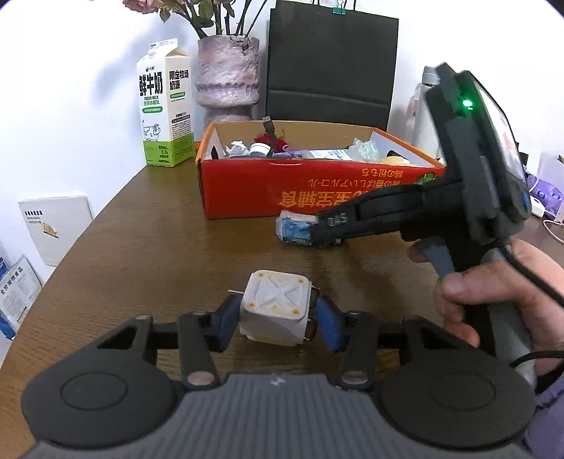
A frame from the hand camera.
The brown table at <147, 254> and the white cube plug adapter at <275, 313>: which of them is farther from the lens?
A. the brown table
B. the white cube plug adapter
A

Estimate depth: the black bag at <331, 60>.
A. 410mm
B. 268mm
A

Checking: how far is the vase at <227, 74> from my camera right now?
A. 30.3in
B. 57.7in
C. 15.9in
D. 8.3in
C

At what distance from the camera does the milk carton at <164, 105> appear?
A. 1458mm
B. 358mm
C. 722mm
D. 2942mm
B

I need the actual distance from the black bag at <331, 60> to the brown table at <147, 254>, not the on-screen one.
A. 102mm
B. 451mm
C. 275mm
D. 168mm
B

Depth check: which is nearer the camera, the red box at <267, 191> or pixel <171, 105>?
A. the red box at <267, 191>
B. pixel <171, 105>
A

